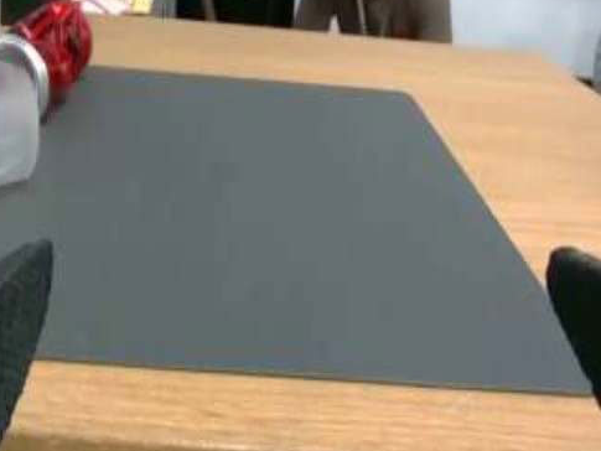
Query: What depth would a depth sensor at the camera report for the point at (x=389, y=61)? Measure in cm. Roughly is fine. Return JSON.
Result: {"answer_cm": 75}
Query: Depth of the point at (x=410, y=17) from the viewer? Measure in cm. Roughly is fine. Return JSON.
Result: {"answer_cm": 171}
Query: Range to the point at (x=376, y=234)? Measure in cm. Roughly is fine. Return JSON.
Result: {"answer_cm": 37}
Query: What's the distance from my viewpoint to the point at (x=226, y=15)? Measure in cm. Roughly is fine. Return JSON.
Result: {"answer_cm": 278}
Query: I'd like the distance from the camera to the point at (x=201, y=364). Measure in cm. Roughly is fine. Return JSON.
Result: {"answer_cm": 26}
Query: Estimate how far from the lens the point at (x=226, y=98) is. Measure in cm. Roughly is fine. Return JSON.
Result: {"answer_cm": 56}
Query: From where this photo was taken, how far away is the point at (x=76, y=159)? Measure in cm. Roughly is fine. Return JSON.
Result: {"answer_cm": 41}
